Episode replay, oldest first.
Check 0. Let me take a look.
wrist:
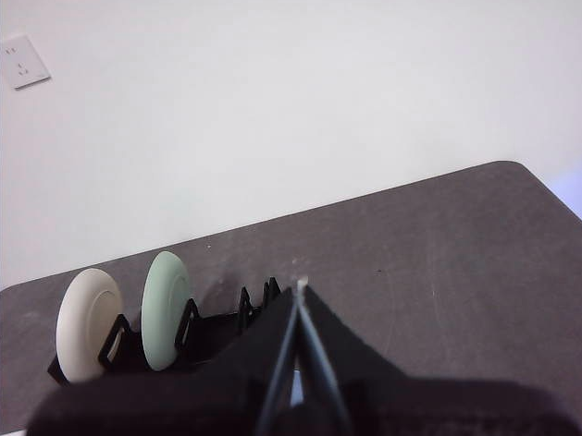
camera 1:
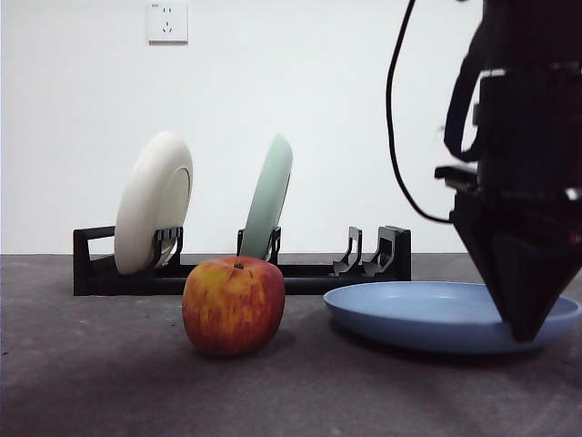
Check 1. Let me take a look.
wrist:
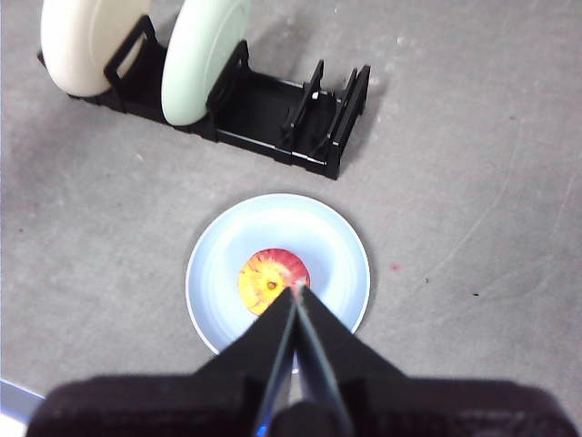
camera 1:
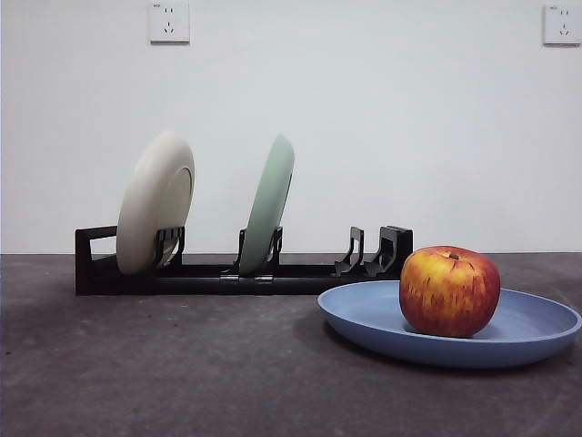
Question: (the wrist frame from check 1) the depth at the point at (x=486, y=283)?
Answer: 45.3 cm

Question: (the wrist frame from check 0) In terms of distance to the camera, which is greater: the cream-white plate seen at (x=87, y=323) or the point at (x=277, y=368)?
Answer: the cream-white plate seen at (x=87, y=323)

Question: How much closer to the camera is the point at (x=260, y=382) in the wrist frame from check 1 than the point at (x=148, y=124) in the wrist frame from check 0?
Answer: 82.9 cm

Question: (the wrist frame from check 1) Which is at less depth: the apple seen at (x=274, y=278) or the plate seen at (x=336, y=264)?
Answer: the apple

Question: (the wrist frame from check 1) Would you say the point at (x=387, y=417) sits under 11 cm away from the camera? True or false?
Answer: true

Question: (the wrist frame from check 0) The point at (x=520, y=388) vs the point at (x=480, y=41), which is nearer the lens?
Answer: the point at (x=520, y=388)

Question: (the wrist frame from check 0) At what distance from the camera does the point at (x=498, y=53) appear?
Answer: 81.8 cm

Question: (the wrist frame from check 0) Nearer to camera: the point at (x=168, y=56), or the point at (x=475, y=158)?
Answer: the point at (x=168, y=56)

